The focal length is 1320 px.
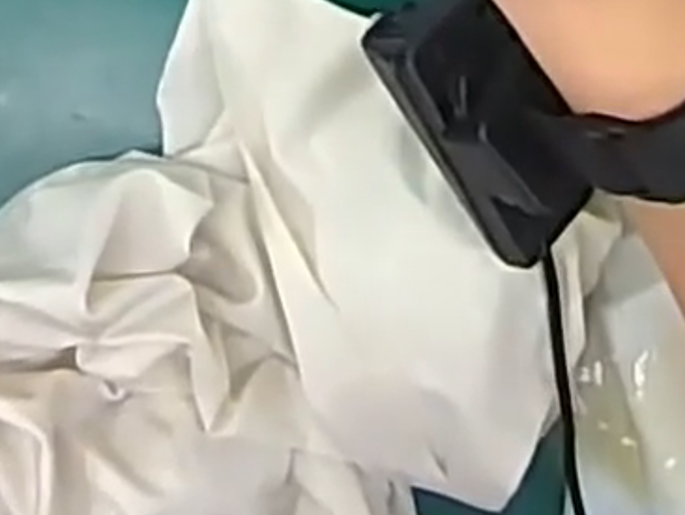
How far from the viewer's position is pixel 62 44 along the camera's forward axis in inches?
15.61

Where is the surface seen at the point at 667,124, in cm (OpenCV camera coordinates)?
(6.7, -2.7, 27.4)

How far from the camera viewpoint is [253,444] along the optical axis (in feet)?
1.273

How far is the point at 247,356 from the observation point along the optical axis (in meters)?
0.390

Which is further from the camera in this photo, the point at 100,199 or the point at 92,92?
the point at 92,92

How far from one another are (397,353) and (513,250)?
48mm

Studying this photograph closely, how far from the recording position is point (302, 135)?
1.276 feet

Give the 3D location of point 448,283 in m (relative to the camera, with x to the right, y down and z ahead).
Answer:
(0.029, 0.007, 0.363)

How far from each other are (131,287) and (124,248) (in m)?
0.012

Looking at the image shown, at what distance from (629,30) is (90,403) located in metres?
0.198

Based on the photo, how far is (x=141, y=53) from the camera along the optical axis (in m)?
0.397

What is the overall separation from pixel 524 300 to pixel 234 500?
0.100m

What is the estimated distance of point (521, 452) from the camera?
1.257 ft

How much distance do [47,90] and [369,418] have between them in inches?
5.48

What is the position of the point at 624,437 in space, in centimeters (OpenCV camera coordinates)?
(8.6, 5.5, 40.8)

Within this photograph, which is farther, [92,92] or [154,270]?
[92,92]

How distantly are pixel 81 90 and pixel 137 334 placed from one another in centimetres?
8.3

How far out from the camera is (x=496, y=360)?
1.218 feet

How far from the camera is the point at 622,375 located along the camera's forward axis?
40.0cm

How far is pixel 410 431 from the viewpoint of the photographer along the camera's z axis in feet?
1.235
